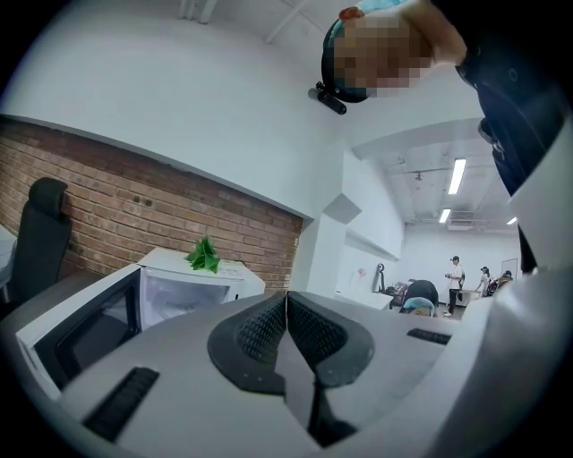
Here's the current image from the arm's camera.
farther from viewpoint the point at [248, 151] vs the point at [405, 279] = The point at [405, 279].
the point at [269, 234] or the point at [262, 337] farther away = The point at [269, 234].
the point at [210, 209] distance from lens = 71 centimeters.
